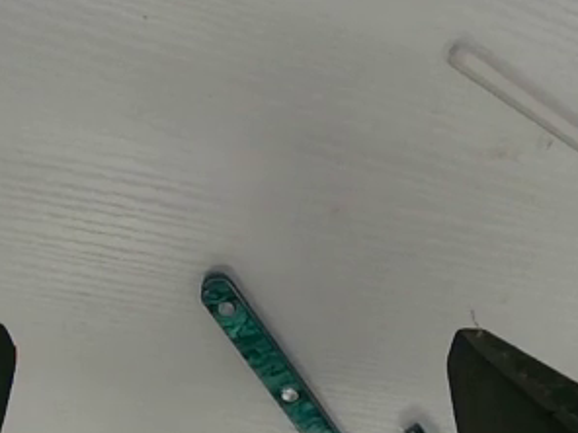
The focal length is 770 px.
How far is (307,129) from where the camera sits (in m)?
0.259

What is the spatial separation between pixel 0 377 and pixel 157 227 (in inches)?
5.08

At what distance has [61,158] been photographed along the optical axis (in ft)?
0.841

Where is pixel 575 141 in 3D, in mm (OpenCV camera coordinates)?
(98, -26, 269)

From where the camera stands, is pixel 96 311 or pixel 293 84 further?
pixel 96 311

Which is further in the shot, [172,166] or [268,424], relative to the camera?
[268,424]

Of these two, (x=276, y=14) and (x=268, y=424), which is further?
(x=268, y=424)

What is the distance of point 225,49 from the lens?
0.247 m

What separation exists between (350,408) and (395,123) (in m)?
0.118

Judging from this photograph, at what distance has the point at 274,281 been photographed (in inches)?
11.07

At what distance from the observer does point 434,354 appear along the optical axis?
11.76 inches

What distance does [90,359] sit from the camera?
288mm

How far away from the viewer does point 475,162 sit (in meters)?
0.269

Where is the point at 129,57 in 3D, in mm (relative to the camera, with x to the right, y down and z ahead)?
(-51, -51, 245)

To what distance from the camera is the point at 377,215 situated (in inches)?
10.78

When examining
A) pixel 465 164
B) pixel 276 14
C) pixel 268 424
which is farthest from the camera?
pixel 268 424

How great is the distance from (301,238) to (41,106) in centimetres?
10.0

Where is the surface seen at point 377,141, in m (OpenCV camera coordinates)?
(0.030, -0.025, 0.263)

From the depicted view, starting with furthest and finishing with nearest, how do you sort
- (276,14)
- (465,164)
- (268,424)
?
(268,424), (465,164), (276,14)

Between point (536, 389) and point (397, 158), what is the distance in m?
0.163

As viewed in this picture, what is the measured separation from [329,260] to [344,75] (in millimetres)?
67

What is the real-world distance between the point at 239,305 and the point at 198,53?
0.091 metres

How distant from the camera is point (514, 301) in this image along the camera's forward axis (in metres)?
0.292
